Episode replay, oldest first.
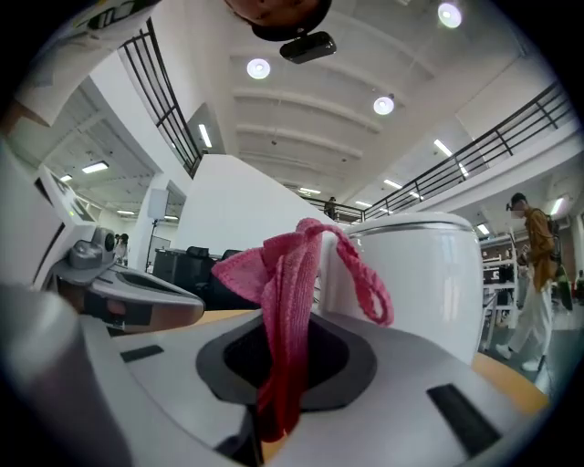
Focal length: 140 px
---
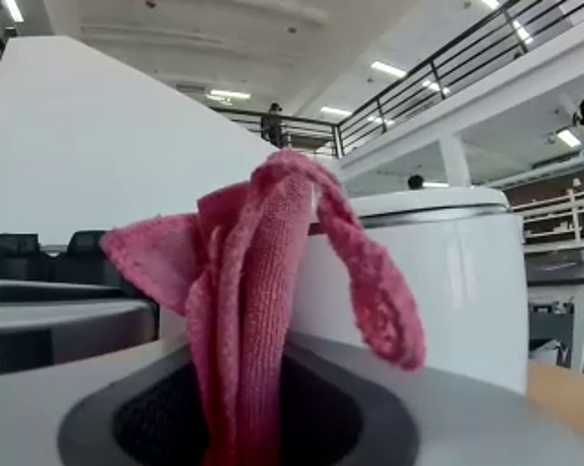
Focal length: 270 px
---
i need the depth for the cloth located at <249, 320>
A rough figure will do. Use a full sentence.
From where the picture was taken, the cloth located at <249, 320> is about 9 cm away.
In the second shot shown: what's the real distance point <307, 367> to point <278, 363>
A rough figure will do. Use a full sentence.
The distance separating point <307, 367> and point <278, 363> is roughly 1 cm.
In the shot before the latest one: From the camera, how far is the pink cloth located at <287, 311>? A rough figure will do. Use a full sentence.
The pink cloth located at <287, 311> is at a depth of 8 cm.
